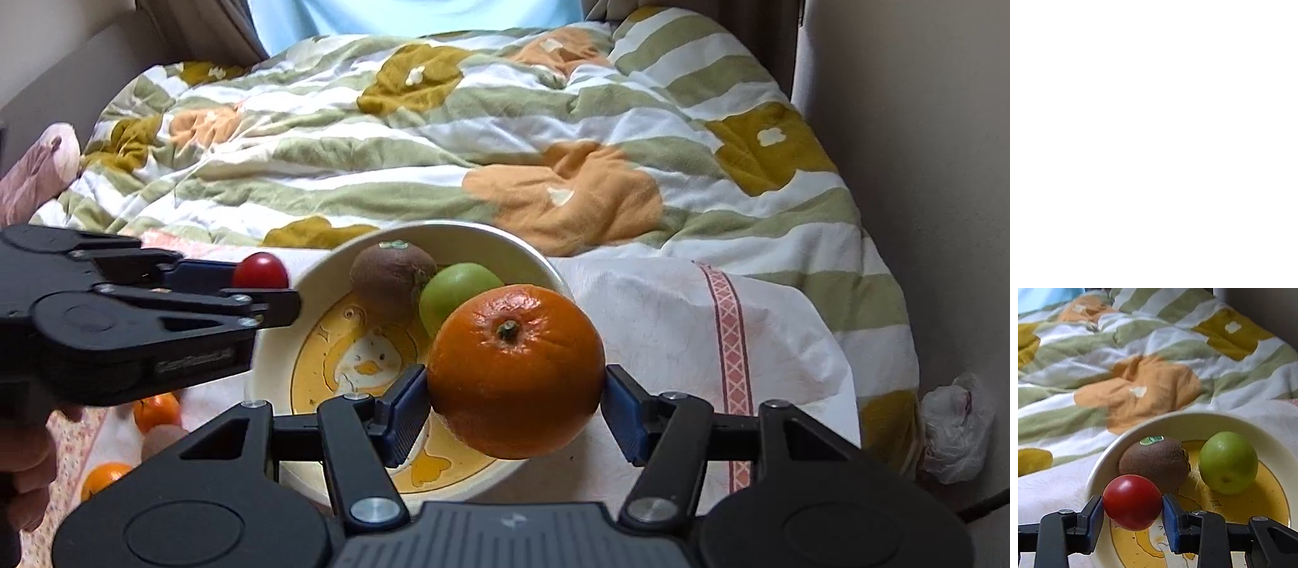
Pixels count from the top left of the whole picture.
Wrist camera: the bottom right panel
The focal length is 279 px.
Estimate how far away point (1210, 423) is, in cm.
27.2
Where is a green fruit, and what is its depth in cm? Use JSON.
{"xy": [1227, 461], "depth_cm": 21.3}
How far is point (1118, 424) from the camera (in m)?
0.563
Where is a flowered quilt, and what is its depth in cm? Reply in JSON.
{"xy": [1063, 374], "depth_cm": 68.0}
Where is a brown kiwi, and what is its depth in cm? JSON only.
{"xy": [1154, 461], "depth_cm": 23.1}
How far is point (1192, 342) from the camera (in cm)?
68.5
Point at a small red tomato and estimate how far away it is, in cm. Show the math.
Position in the image: (1133, 502)
Endpoints: (1109, 483), (1155, 519)
Apparent span = √((1155 − 1109)² + (519 − 483)²) = 58 px
Actual span ≈ 3.1 cm
Distance from the camera = focal length × actual span / apparent span = 279 × 3.1 / 58 = 14.9 cm
